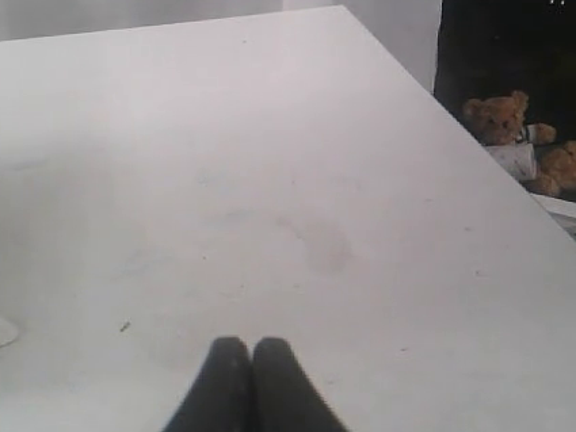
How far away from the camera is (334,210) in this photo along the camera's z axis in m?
0.43

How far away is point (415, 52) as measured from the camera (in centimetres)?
86.8

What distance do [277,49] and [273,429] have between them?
58.4cm

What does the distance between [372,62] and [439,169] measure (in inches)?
7.18

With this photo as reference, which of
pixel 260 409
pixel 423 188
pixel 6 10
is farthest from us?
pixel 6 10

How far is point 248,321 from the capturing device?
350mm

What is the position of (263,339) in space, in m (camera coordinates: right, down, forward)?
(-0.012, 0.061, 0.333)

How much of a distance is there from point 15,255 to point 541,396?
0.965ft

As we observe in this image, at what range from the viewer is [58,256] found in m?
0.39

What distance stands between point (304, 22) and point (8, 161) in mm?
348

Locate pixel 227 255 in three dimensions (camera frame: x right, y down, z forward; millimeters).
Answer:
(-36, 23, 394)

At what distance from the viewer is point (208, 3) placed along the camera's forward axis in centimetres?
76.9

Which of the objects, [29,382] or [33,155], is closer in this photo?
[29,382]

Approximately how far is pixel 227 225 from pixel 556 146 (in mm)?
1371

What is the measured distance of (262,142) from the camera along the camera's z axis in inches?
19.63

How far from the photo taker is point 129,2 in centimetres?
74.7

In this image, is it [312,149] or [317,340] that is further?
[312,149]

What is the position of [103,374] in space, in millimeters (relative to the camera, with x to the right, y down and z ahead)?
(-90, 77, 321)

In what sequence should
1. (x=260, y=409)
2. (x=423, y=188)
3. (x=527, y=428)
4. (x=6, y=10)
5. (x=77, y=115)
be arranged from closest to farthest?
1. (x=260, y=409)
2. (x=527, y=428)
3. (x=423, y=188)
4. (x=77, y=115)
5. (x=6, y=10)

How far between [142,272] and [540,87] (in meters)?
1.71

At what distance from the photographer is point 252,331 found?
0.34m

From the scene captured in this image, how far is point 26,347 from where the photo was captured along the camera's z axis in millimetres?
334

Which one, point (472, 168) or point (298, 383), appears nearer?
point (298, 383)
